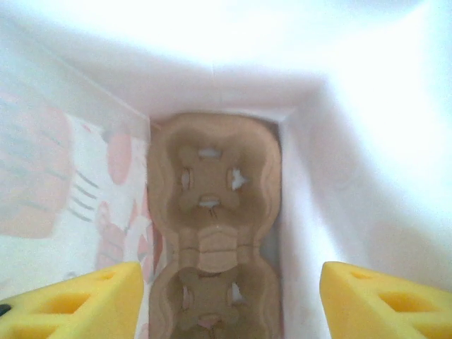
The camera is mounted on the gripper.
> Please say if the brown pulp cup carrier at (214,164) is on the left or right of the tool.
Left.
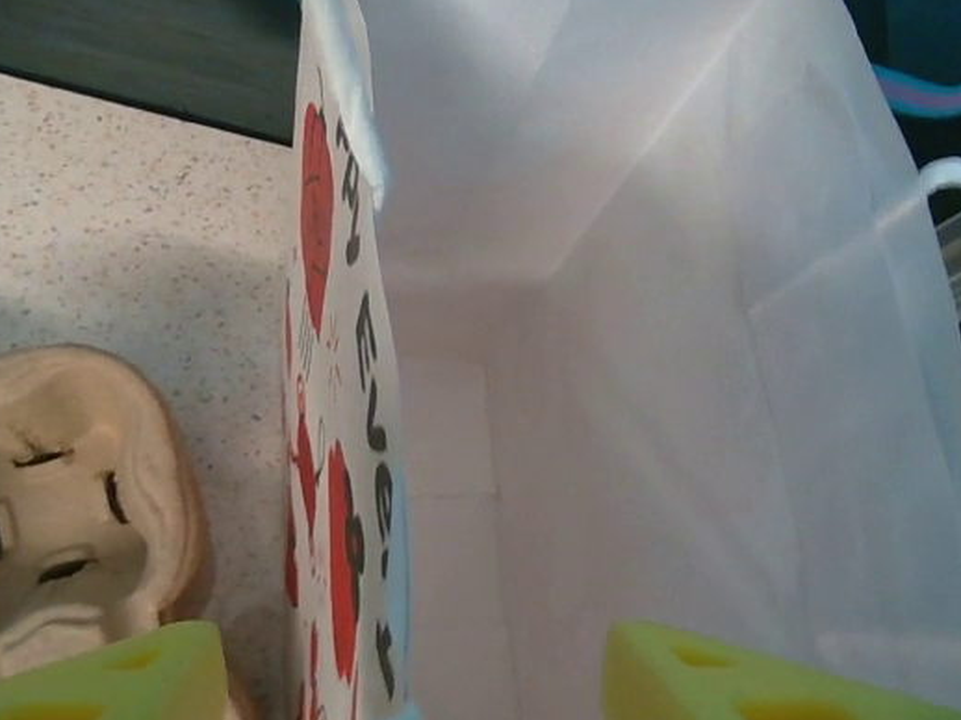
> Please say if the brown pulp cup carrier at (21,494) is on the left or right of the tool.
Left.
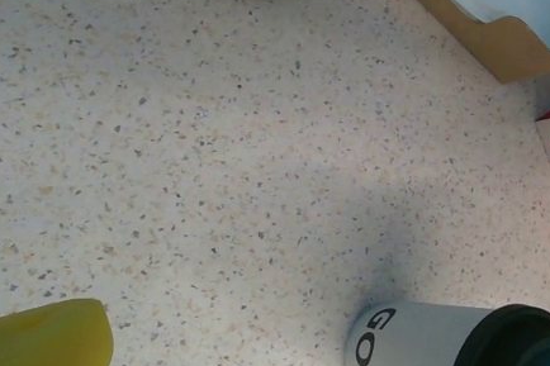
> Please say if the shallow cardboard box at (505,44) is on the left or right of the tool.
Right.
